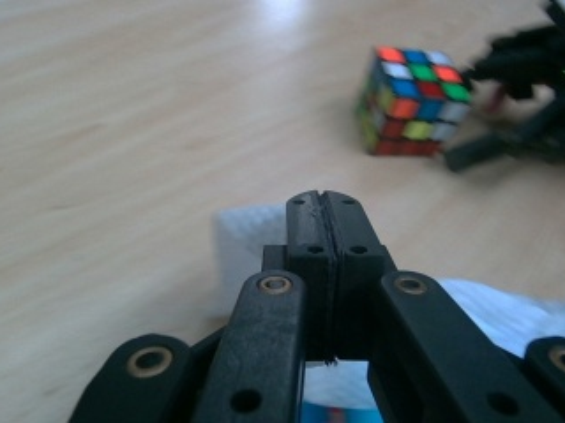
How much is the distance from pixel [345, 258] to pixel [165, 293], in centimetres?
About 15.6cm, straight-line.
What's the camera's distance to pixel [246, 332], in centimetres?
That's 6.1cm.
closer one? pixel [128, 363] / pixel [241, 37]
Pixel [128, 363], I think.
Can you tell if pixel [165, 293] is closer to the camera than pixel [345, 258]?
no
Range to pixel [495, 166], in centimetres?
Maybe 30.3cm.
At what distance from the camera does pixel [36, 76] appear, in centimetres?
Roughly 29.3cm from the viewpoint.
